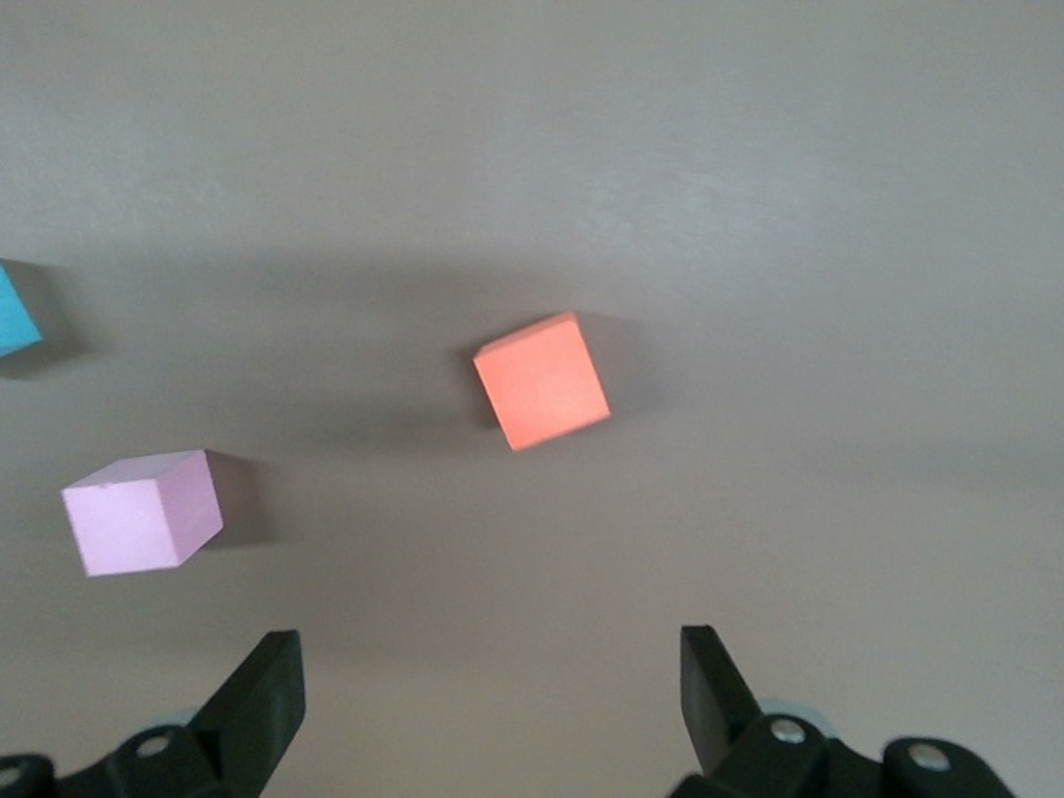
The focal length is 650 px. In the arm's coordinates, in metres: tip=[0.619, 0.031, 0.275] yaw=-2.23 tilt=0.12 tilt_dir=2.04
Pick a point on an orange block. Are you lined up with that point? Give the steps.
Orange block: pixel (537, 373)
Spot straight below the gripper: (533, 419)
Error right in the picture: about 0.003 m
Error up in the picture: about 0.027 m
Picture right, in the arm's axes = (cos(yaw), sin(yaw)) = (cos(-2.23), sin(-2.23)) = (-0.612, -0.790)
Picture up, in the arm's axes = (-sin(yaw), cos(yaw)) = (0.790, -0.612)
Move = error right * picture right + error up * picture up = 0.003 * (-0.612, -0.790) + 0.027 * (0.790, -0.612) = (0.019, -0.019) m
New position = tip + move = (0.619, 0.031) + (0.019, -0.019) = (0.638, 0.012) m
Distance to move = sqrt(0.019^2 + (-0.019)^2) = 0.027 m
Lined up (within 0.02 m)? 0.027 >= 0.02, so no
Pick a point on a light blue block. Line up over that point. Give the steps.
Light blue block: pixel (20, 331)
Spot straight below the gripper: (533, 419)
Error right in the picture: about -0.336 m
Error up in the picture: about 0.051 m
Picture right, in the arm's axes = (cos(yaw), sin(yaw)) = (cos(-2.23), sin(-2.23)) = (-0.612, -0.790)
Picture up, in the arm's axes = (-sin(yaw), cos(yaw)) = (0.790, -0.612)
Move = error right * picture right + error up * picture up = -0.336 * (-0.612, -0.790) + 0.051 * (0.790, -0.612) = (0.246, 0.234) m
New position = tip + move = (0.619, 0.031) + (0.246, 0.234) = (0.865, 0.265) m
Distance to move = sqrt(0.246^2 + 0.234^2) = 0.340 m
Lined up before moving (within 0.02 m)? 0.340 >= 0.02, so no
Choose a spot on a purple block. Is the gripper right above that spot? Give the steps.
Purple block: pixel (142, 514)
Spot straight below the gripper: (533, 419)
Error right in the picture: about -0.243 m
Error up in the picture: about -0.059 m
Picture right, in the arm's axes = (cos(yaw), sin(yaw)) = (cos(-2.23), sin(-2.23)) = (-0.612, -0.790)
Picture up, in the arm's axes = (-sin(yaw), cos(yaw)) = (0.790, -0.612)
Move = error right * picture right + error up * picture up = -0.243 * (-0.612, -0.790) + (-0.059) * (0.790, -0.612) = (0.102, 0.228) m
New position = tip + move = (0.619, 0.031) + (0.102, 0.228) = (0.721, 0.259) m
Distance to move = sqrt(0.102^2 + 0.228^2) = 0.250 m
Lined up (within 0.02 m)? 0.250 >= 0.02, so no
